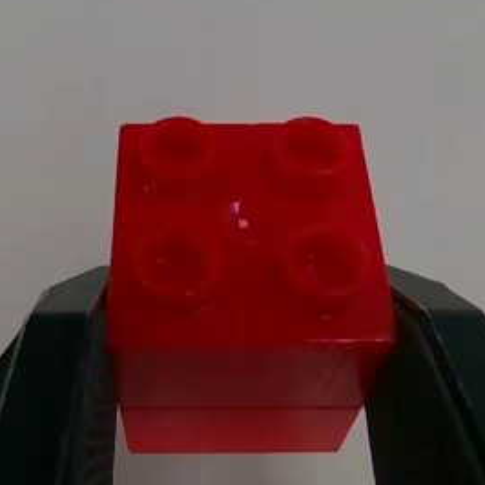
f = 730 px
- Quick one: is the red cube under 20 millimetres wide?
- Nope
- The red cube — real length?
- 44 millimetres
